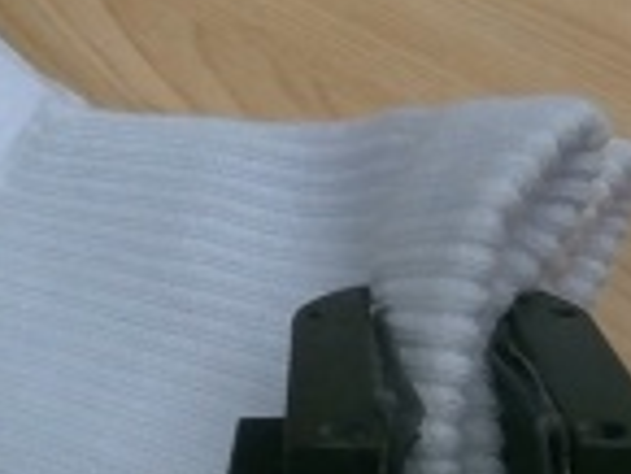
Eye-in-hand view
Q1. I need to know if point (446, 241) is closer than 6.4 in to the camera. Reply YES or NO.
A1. YES.

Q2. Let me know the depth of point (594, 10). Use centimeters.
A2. 19.7

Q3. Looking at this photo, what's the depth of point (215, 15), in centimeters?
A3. 20.7

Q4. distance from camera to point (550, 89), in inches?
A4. 7.4

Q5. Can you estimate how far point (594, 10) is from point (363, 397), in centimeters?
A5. 14.1

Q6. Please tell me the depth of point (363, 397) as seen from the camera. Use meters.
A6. 0.081

